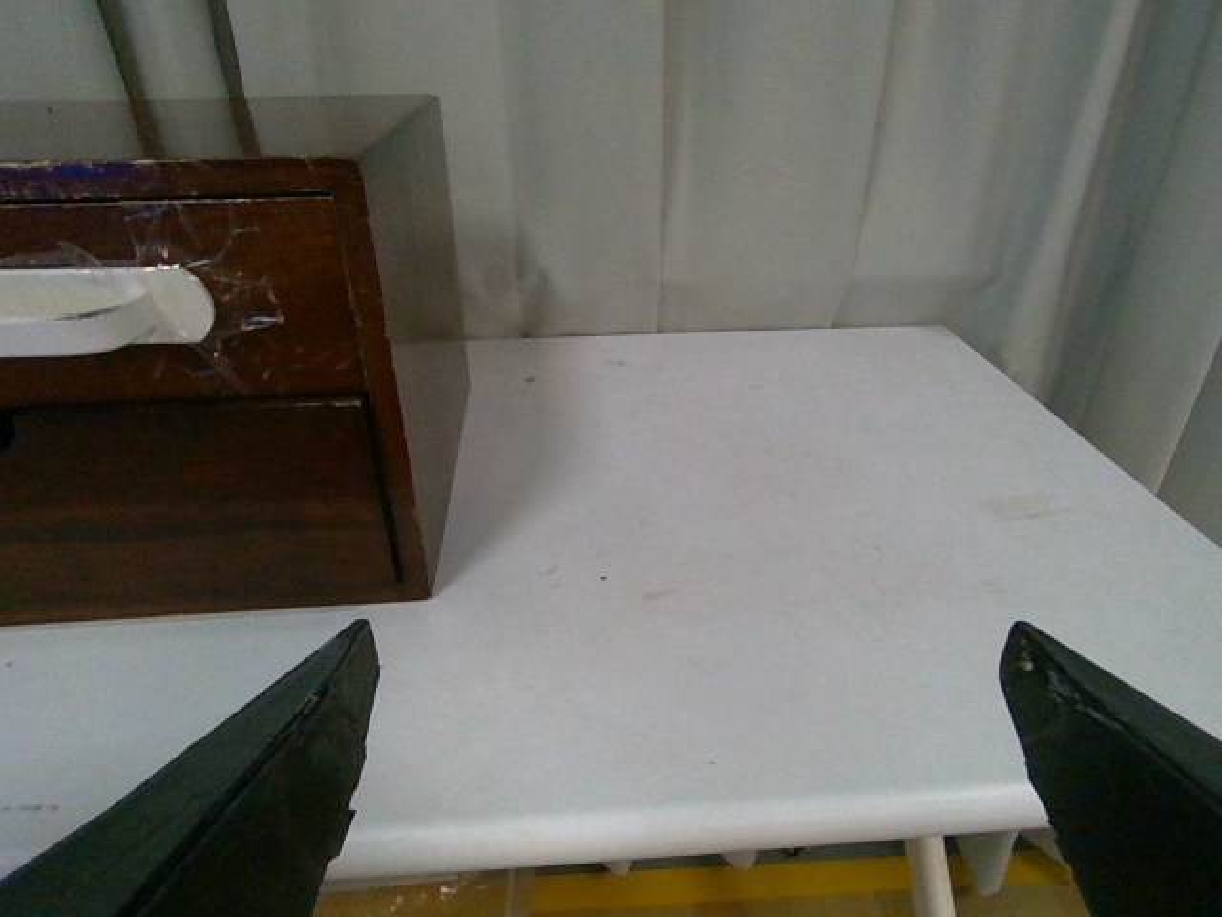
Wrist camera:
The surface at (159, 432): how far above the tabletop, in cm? 10.9 centimeters
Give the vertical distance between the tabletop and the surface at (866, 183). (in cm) 13.6 centimeters
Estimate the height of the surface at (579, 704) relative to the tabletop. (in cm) 0.0 centimeters
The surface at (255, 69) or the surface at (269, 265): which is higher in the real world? the surface at (255, 69)
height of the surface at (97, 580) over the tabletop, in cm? 3.0 centimeters
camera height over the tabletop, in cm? 26.6 centimeters
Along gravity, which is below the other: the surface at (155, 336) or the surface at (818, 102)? the surface at (155, 336)
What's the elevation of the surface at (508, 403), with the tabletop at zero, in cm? 0.0 centimeters
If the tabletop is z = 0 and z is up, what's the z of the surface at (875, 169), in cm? 14.7 centimeters
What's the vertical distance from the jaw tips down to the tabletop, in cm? 19.4 centimeters
